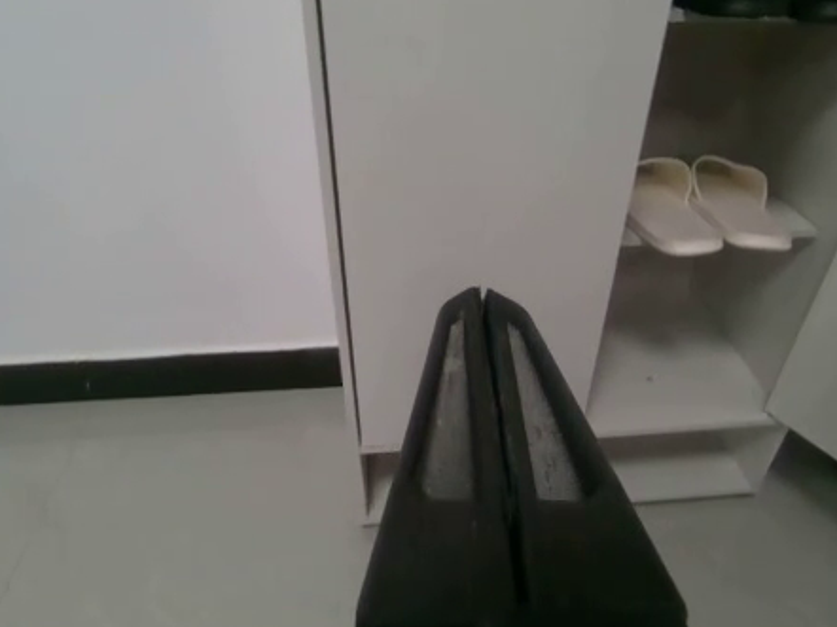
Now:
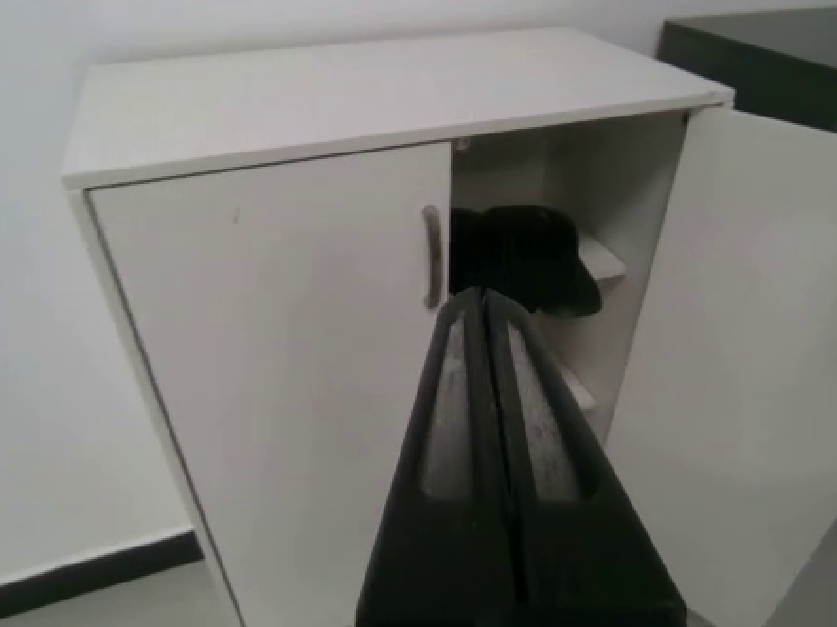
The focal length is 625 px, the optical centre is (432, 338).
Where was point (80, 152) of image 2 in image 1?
out of view
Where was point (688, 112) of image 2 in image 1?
out of view
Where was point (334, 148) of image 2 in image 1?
out of view
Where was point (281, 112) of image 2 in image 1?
out of view
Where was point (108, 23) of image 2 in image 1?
out of view
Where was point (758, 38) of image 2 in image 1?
out of view
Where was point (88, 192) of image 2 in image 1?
out of view
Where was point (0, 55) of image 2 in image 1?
out of view
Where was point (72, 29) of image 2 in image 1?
out of view
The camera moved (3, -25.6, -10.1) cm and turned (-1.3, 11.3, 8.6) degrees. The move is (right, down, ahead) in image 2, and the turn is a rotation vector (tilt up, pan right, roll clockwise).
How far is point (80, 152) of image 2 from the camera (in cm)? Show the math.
In image 1: out of view, so can't triangulate
Estimated depth ≈ 37.4 cm
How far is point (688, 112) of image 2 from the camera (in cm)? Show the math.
In image 1: out of view, so can't triangulate
Estimated depth ≈ 51.7 cm
